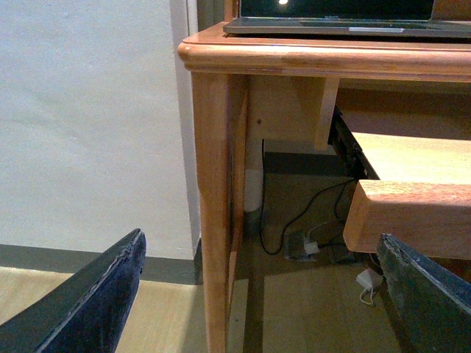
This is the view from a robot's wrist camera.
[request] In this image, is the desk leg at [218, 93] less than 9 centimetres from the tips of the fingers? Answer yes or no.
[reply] no
